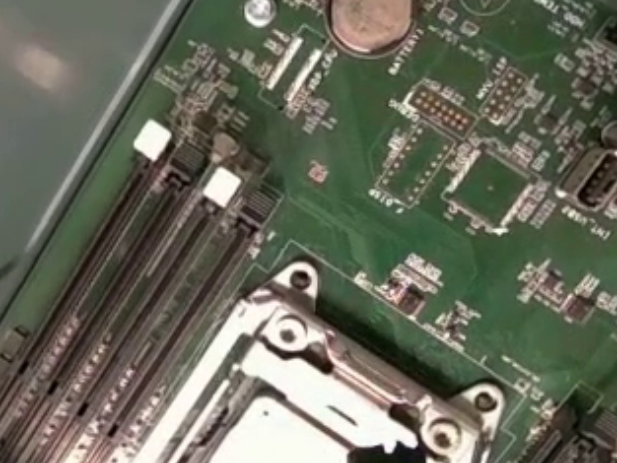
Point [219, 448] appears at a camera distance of 8.1 in.
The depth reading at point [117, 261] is 8.1 in.
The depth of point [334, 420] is 8.1 in.
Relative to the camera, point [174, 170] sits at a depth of 7.3 in.
